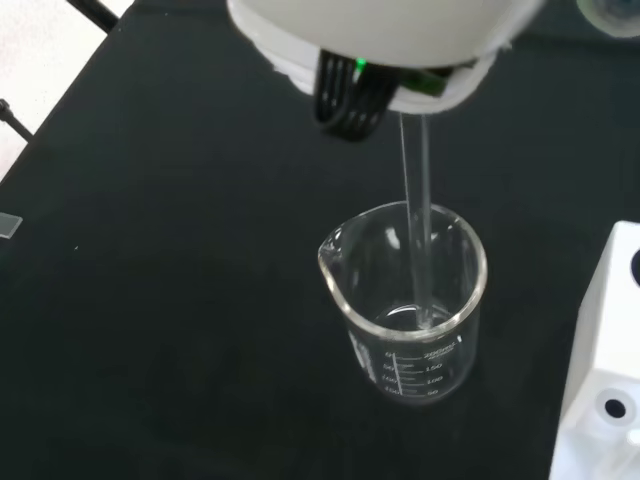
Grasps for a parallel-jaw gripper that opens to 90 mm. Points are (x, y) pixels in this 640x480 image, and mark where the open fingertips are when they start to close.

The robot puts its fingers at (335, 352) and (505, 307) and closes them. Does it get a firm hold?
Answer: Yes

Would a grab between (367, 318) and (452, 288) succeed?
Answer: No

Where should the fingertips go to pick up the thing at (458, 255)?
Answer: [[308, 304], [502, 286]]

